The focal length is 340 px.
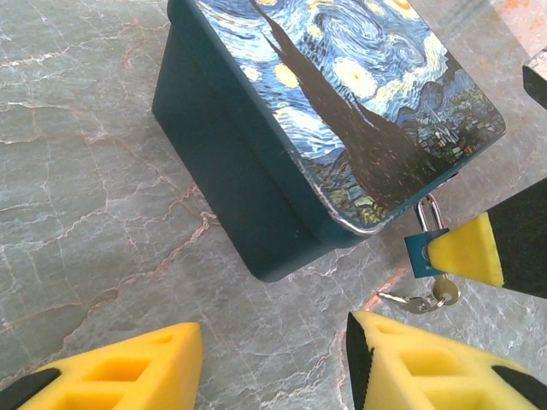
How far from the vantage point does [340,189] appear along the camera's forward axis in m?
0.115

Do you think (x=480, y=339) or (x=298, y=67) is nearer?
(x=298, y=67)

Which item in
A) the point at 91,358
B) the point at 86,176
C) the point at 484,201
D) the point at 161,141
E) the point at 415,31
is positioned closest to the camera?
the point at 91,358

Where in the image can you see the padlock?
(416,253)

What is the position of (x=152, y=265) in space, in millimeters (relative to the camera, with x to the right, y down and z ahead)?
(-52, 27, 150)

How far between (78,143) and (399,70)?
0.165 meters

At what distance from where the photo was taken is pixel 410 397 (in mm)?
55

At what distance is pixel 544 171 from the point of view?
0.390 metres

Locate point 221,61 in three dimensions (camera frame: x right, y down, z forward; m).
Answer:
(-0.017, -0.053, 0.123)

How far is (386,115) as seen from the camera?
14.8 cm

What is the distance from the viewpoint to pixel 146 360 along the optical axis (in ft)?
0.231

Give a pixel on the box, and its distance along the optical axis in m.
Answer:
[232,163], 0.146 m

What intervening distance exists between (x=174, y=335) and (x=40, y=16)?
19.8cm

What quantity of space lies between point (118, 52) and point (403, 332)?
0.674ft

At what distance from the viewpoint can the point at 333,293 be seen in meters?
0.186

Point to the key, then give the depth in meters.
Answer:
(442, 289), 0.203 meters

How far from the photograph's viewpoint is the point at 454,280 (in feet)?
0.769

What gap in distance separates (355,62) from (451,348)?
13.1 cm

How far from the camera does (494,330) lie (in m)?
0.230
